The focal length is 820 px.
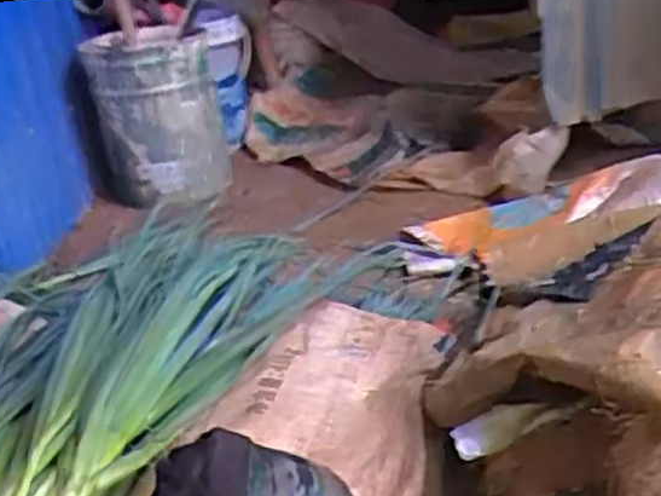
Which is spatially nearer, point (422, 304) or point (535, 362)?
point (535, 362)

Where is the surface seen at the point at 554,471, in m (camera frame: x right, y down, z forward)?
(0.209, 0.209, 0.751)

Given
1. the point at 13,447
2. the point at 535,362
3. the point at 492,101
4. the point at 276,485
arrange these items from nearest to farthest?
the point at 276,485 → the point at 535,362 → the point at 13,447 → the point at 492,101

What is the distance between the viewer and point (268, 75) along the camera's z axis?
239.2cm

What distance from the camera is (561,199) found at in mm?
1539

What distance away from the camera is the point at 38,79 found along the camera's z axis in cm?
164.1

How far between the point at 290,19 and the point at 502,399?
1448mm

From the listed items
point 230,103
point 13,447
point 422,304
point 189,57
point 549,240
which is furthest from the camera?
point 230,103

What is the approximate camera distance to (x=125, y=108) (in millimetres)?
1673

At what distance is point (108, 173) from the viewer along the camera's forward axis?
1.823 m

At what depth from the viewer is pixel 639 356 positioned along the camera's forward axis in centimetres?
59.7

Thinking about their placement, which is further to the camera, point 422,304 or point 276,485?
point 422,304

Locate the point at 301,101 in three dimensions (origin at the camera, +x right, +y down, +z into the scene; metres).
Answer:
(-0.078, -0.402, 2.247)

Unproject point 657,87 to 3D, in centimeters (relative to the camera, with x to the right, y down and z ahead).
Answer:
(93.0, -45.6, 226.4)

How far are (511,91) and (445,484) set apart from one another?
1520 mm

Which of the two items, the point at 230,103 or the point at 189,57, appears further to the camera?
the point at 230,103

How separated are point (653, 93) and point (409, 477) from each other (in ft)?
6.329

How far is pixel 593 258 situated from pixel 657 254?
0.077 meters

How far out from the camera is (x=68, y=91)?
176.9 cm

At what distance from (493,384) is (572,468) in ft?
0.381

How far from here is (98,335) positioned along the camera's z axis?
82.3cm

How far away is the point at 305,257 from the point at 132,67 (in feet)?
2.031

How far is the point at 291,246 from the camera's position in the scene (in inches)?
50.66
